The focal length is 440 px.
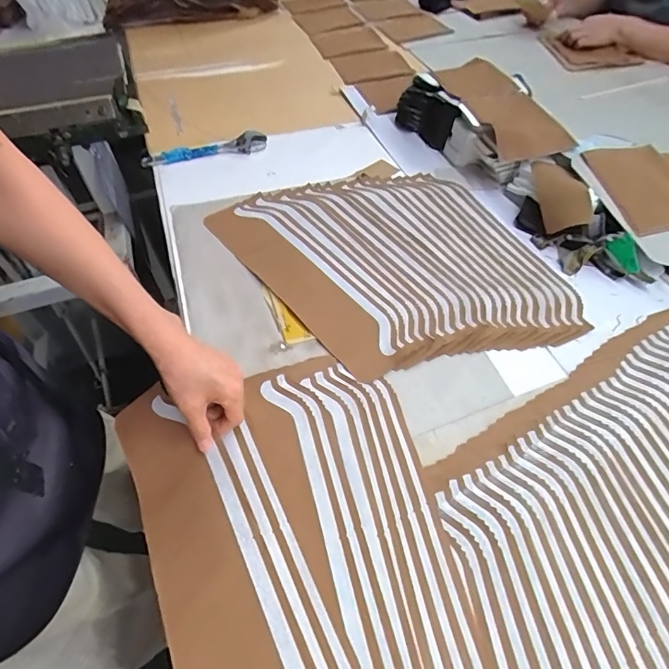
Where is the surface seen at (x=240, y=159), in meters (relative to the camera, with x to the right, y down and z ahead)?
(-0.188, -0.350, 0.877)

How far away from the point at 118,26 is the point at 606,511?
1.75 meters

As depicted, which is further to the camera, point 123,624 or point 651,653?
point 123,624

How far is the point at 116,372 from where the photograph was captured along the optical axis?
4.302 feet

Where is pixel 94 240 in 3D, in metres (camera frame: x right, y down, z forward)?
(-0.219, -0.086, 0.399)

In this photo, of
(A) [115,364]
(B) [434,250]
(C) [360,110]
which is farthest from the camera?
(A) [115,364]

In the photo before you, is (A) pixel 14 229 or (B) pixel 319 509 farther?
(B) pixel 319 509

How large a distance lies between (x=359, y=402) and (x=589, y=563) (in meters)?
0.28

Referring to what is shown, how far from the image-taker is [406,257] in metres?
0.68

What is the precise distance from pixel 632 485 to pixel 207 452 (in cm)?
46.3

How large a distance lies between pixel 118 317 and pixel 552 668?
49.3cm

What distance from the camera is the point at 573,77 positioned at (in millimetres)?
1256

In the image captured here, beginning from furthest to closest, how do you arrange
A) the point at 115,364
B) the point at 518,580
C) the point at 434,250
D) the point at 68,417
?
the point at 115,364 → the point at 434,250 → the point at 68,417 → the point at 518,580

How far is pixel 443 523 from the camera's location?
0.44 m

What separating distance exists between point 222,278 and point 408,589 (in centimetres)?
46.0

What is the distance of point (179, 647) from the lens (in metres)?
0.39

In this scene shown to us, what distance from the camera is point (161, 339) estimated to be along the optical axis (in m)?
0.42

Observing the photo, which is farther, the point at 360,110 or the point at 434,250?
the point at 360,110

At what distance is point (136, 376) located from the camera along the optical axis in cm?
131.4

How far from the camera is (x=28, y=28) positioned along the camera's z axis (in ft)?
5.46

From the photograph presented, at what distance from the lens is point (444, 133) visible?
874 millimetres

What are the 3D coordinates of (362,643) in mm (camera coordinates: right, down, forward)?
(24, 267, 378)

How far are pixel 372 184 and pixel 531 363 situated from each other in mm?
433
